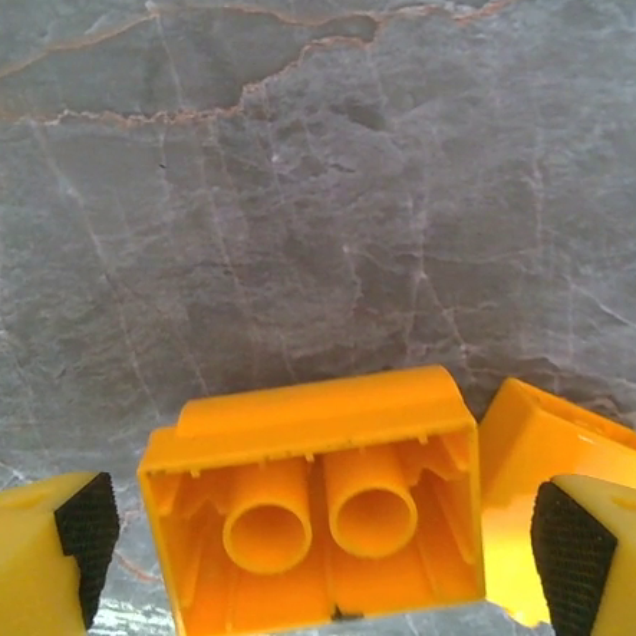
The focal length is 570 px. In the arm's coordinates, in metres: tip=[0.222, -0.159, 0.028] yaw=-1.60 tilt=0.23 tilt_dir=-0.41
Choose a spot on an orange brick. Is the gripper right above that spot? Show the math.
Orange brick: pixel (318, 493)
Where the gripper would land: (324, 501)
Gap right in the image ≈ -0.001 m
Gap up in the image ≈ 0.004 m
Image right, in the arm's axes = (cos(yaw), sin(yaw)) = (cos(-1.60), sin(-1.60)) = (-0.029, -1.000)
Image up, in the arm's axes = (-sin(yaw), cos(yaw)) = (1.000, -0.029)
Move = gap right × image right + gap up × image up = -0.001 × (-0.029, -1.000) + 0.004 × (1.000, -0.029) = (0.004, 0.001) m
Target = tip + move = (0.222, -0.159) + (0.004, 0.001) = (0.226, -0.158) m
Distance to move = √(0.004² + 0.001²) = 0.004 m
Lined up (within 0.02 m)? 0.004 < 0.02, so yes
